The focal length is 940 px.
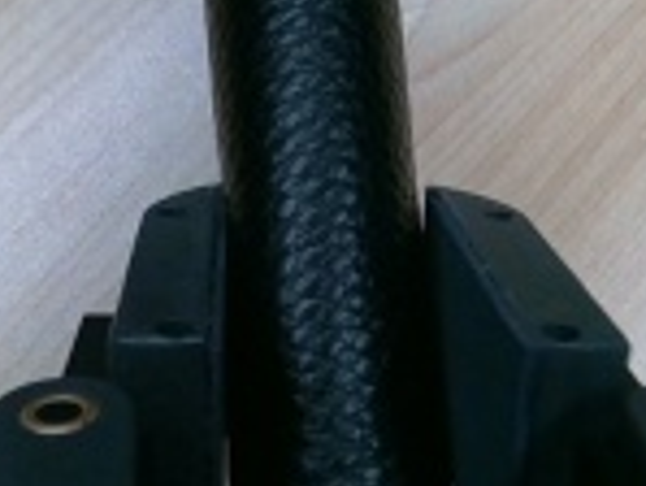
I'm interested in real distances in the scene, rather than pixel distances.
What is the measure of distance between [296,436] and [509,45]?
12.6 centimetres

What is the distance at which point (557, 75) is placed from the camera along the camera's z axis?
194 millimetres

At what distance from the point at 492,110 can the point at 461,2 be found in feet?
0.082

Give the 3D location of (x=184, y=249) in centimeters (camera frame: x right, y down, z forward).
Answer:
(-1.4, 0.1, 9.3)

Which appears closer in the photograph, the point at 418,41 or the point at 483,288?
the point at 483,288

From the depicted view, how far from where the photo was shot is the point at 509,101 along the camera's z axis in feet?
0.629

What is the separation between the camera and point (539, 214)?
186 mm

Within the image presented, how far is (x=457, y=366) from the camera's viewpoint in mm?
92

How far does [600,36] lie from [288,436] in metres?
0.135

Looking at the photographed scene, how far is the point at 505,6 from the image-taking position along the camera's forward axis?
7.77 inches

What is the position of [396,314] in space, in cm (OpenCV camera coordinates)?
(0.7, 0.7, 9.6)

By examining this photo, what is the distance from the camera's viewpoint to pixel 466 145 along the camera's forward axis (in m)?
0.189

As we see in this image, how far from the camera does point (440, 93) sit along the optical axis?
0.192 m

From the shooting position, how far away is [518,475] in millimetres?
80

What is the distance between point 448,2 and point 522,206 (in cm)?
4.6

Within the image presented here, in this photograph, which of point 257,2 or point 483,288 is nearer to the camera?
point 483,288

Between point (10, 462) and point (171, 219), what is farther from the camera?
point (171, 219)
